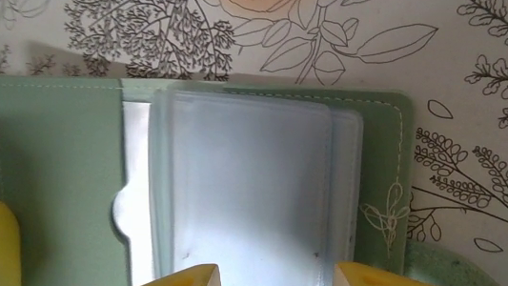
**Question:** What up/down adjustment of the end effector, in its own frame, centers it on the card holder @ <50, 157> in m? Positive means up.
**Answer:** 0.003

**Question:** Is the card holder @ <50, 157> further left than the gripper is?
**Answer:** yes

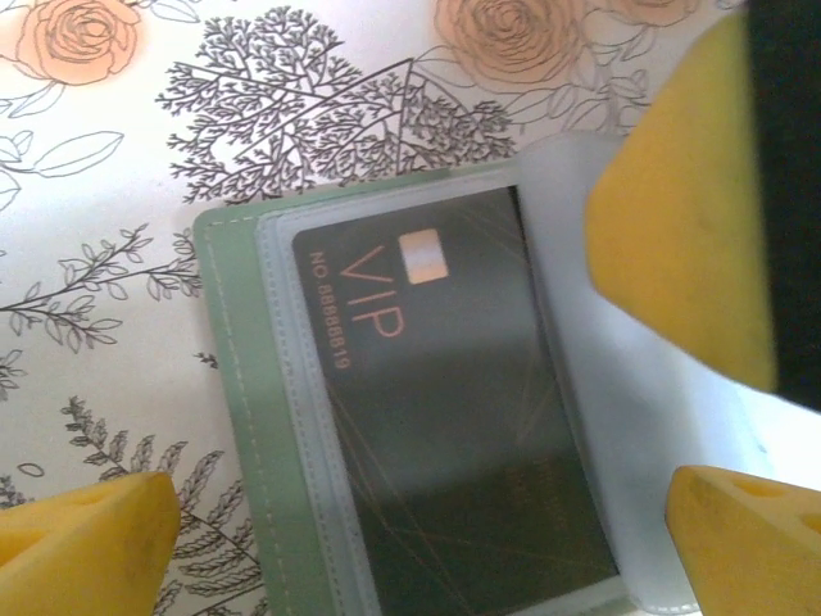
**Question:** What up/down adjustment of the end effector, in its own frame, centers it on the card holder @ <237, 424> in m? Positive means up.
**Answer:** 0.007

**Question:** Is the card holder @ <237, 424> further left than the gripper is?
**Answer:** yes

